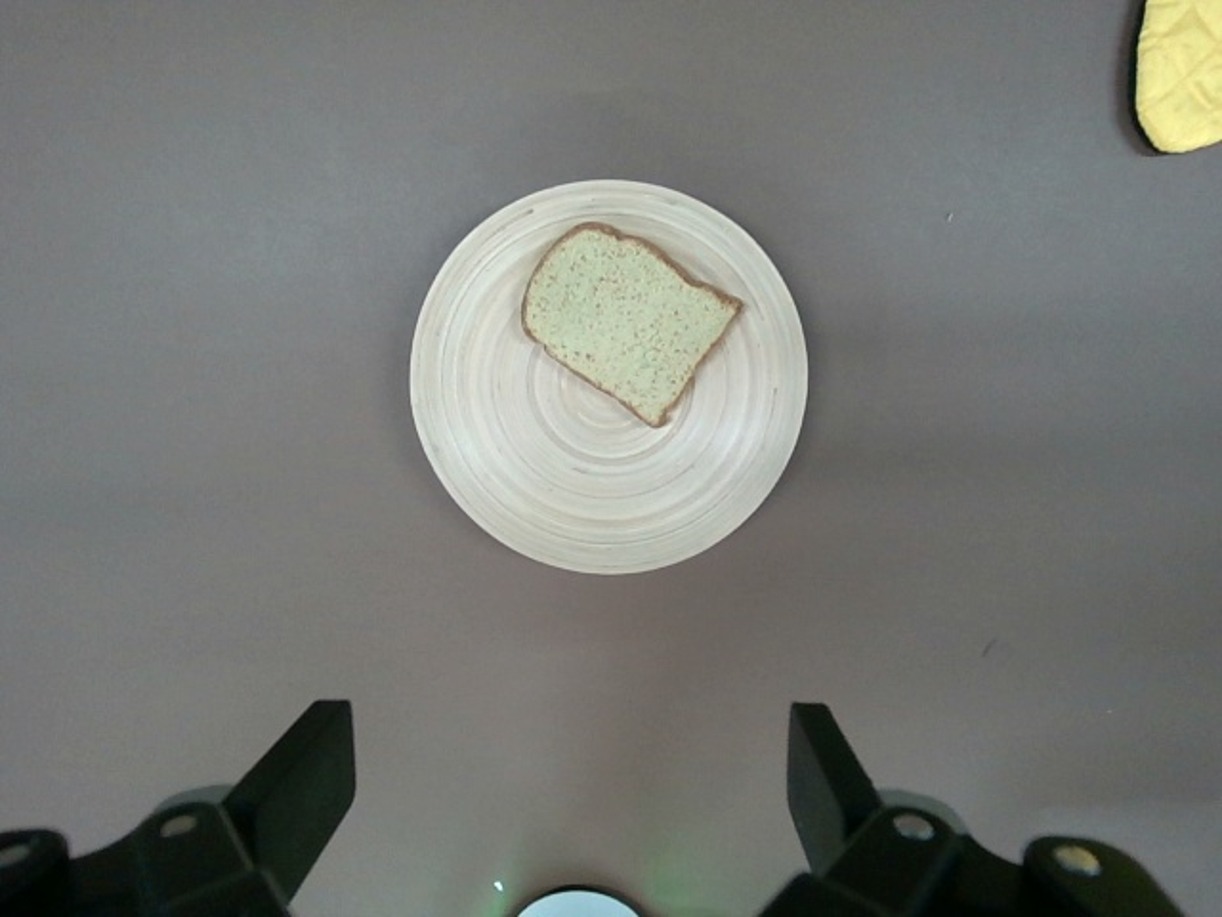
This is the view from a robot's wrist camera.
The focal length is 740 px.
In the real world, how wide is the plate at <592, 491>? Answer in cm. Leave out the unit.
29.8

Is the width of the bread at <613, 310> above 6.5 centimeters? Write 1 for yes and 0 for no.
1

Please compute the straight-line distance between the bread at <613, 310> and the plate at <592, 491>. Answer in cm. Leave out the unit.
14.9

